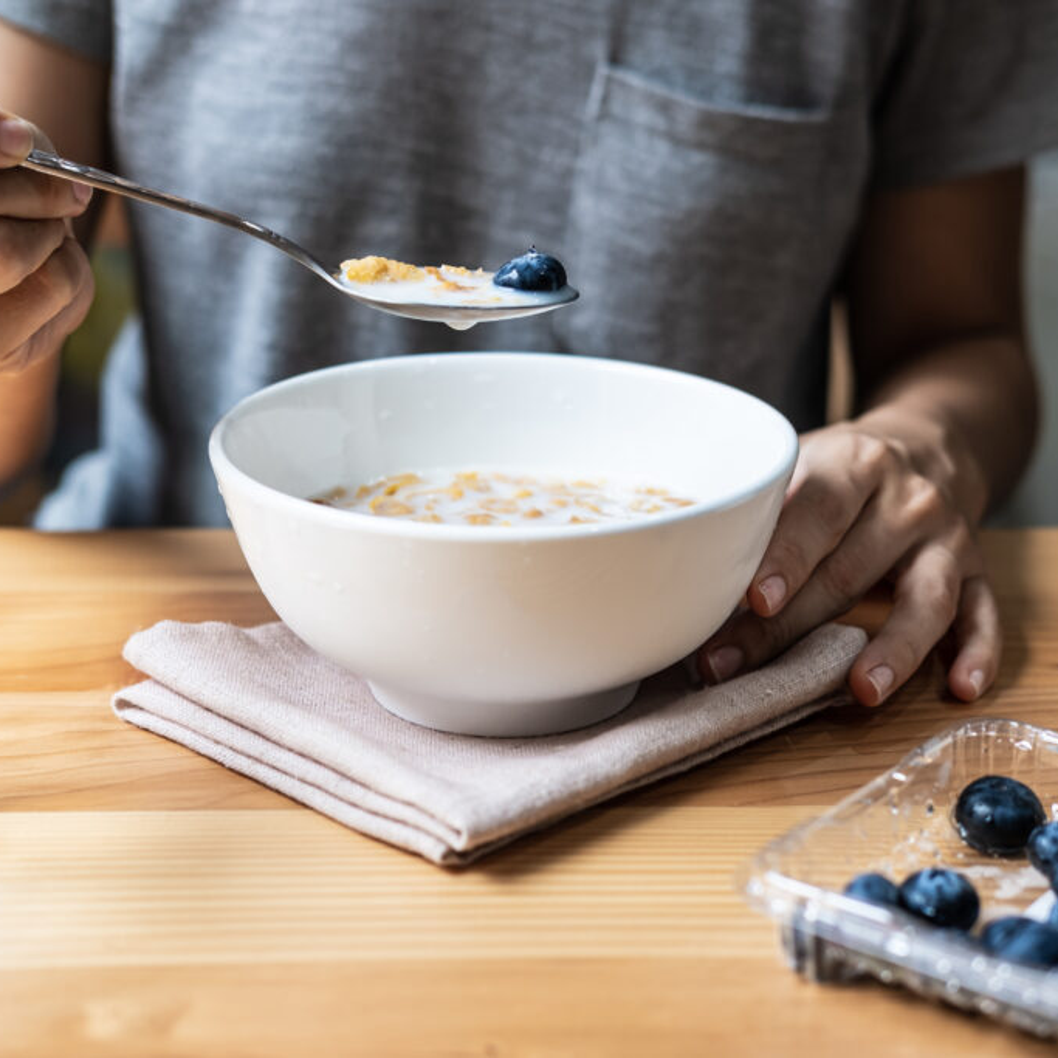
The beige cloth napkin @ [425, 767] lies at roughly 0.584 meters from the camera.
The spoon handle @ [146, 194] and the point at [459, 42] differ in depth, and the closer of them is the spoon handle @ [146, 194].
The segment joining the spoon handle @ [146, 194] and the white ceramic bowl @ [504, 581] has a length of 0.139 meters.
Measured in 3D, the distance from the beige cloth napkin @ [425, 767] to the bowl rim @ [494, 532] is 0.066 meters.
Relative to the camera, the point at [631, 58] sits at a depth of 0.880 meters.
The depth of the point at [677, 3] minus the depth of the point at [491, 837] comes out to 0.317 meters.
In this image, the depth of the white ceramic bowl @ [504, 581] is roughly 0.565 meters.
